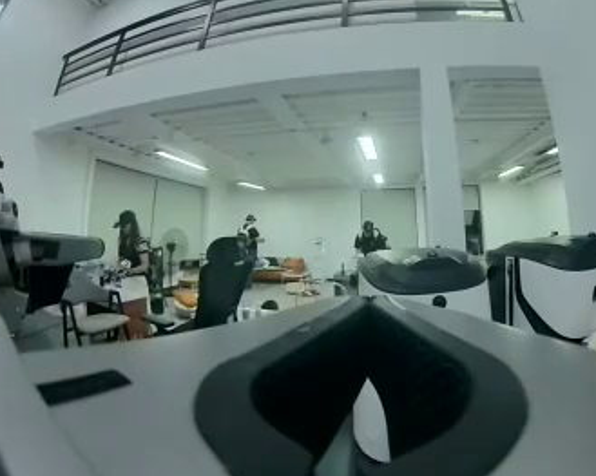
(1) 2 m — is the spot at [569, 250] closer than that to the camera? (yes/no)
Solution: Yes
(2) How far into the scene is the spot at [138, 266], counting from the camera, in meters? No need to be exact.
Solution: 3.2
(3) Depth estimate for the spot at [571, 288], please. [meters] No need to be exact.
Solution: 0.8
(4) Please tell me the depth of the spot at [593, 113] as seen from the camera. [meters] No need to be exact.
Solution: 0.9
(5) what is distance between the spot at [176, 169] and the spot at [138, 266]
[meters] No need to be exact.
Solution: 3.9
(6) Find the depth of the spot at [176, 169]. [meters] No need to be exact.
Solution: 6.5
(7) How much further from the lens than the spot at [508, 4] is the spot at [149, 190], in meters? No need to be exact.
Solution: 4.9
